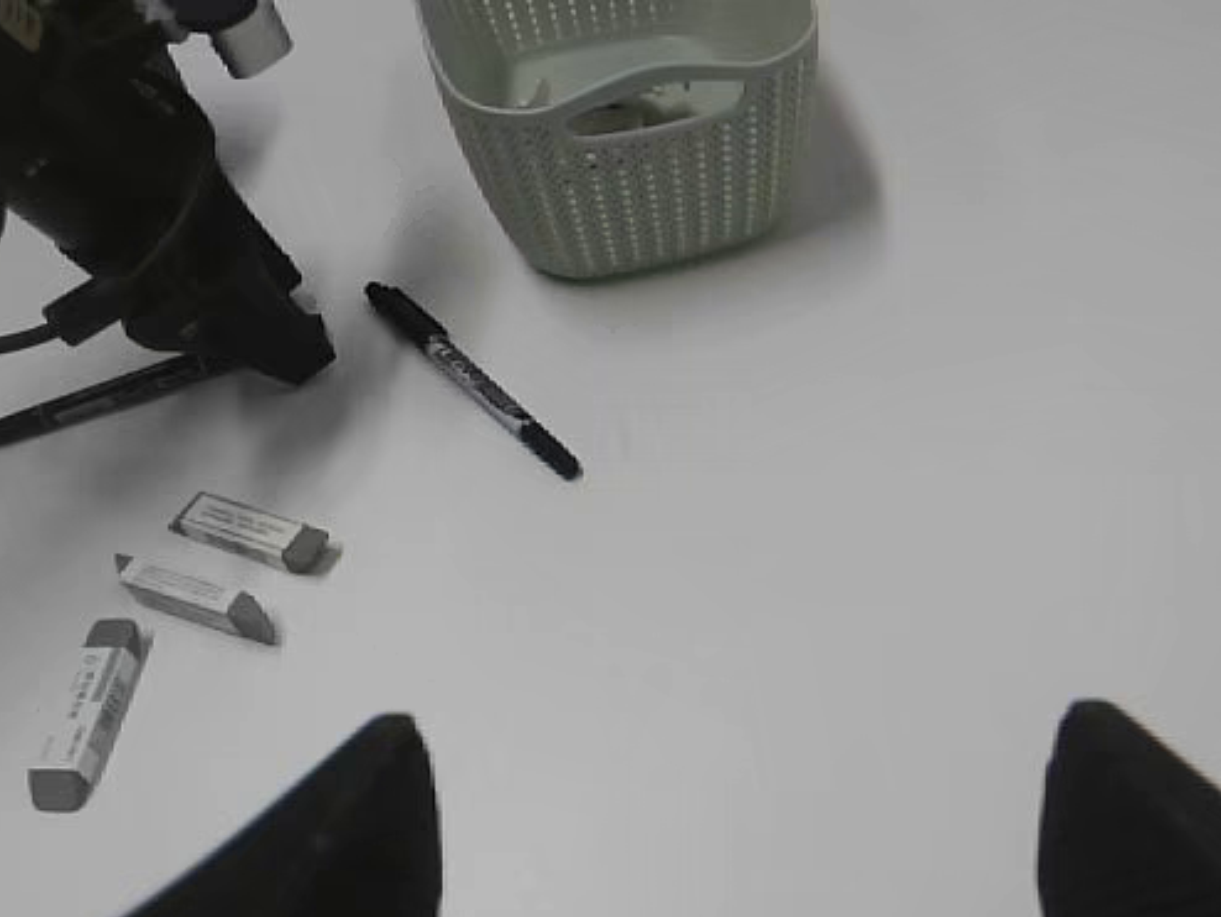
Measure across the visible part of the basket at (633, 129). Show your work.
True span ≈ 13.7 cm
Edges: (460, 139), (804, 139)
Span in pixels = 804 - 460 = 344 px
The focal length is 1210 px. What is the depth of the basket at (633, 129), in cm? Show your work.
Distance = focal length · true span / span in pixels = 1210 · 13.7 / 344 = 48.2 cm
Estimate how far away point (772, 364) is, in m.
0.48
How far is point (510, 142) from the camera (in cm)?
46.0
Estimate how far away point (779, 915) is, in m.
0.35
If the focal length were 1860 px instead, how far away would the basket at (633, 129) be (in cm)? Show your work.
Distance = focal length · true span / span in pixels = 1860 · 13.7 / 344 = 74.1 cm
